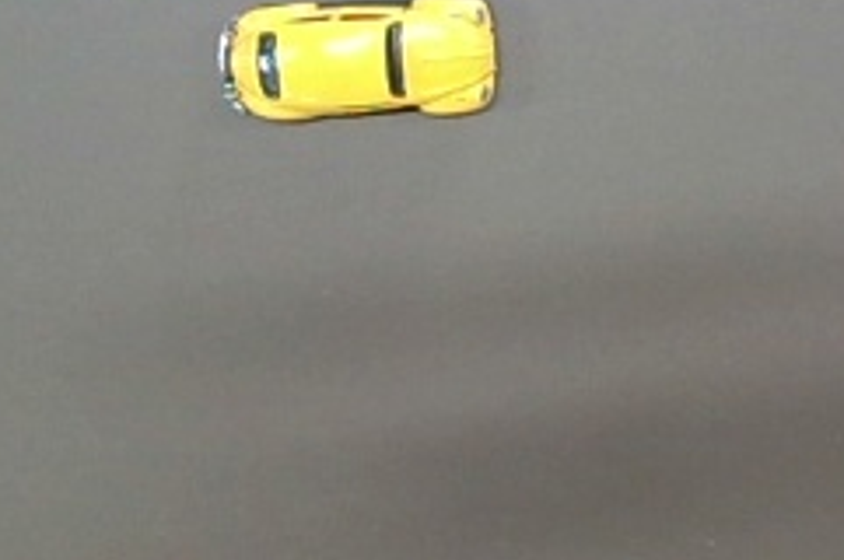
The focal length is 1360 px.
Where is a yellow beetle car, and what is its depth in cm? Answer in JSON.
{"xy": [400, 50], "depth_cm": 53.6}
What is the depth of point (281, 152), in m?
0.568
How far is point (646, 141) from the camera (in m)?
0.571
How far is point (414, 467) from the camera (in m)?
0.592
